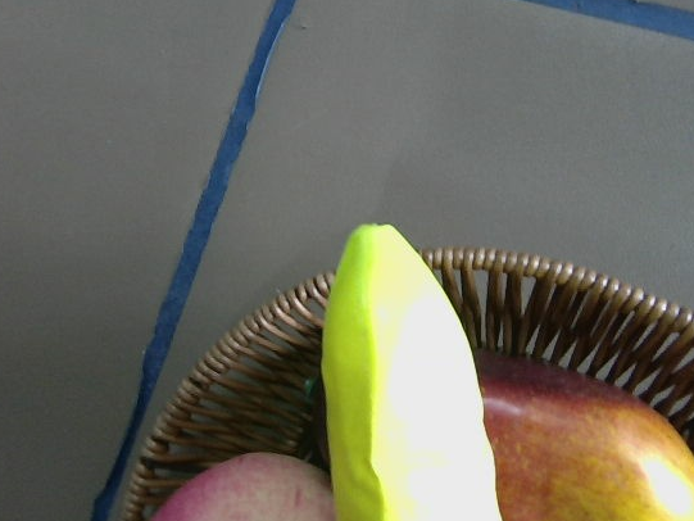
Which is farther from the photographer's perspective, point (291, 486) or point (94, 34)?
point (94, 34)

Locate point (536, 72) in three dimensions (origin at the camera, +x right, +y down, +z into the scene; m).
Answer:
(0.073, -0.072, 0.225)

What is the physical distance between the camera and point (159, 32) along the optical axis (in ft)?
0.861

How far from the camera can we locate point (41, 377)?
0.270m

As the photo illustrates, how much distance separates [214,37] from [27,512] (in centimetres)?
22.6

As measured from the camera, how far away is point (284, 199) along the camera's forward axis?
0.246 meters

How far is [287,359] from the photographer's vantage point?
0.685 ft

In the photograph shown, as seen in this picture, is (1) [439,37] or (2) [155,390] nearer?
(1) [439,37]

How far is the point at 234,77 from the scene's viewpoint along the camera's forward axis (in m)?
0.253

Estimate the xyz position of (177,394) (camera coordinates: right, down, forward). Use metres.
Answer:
(-0.057, 0.045, 0.203)

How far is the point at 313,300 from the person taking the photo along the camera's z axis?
196mm

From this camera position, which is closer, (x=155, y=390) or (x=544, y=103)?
(x=544, y=103)

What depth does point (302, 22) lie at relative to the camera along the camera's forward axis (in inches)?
9.73

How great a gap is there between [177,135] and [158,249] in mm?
51

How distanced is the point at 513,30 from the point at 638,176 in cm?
7.3

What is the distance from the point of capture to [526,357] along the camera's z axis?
19.6cm

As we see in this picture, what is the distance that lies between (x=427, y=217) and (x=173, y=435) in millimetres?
122

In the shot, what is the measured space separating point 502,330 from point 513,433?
0.146 ft

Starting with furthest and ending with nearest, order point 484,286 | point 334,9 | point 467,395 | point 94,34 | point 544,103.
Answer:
point 94,34, point 334,9, point 544,103, point 484,286, point 467,395

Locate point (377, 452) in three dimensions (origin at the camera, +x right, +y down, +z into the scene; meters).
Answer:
(0.007, 0.042, 0.130)

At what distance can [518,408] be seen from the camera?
16.4 cm

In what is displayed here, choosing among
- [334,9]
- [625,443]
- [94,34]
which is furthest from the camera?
[94,34]

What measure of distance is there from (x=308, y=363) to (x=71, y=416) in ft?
0.414
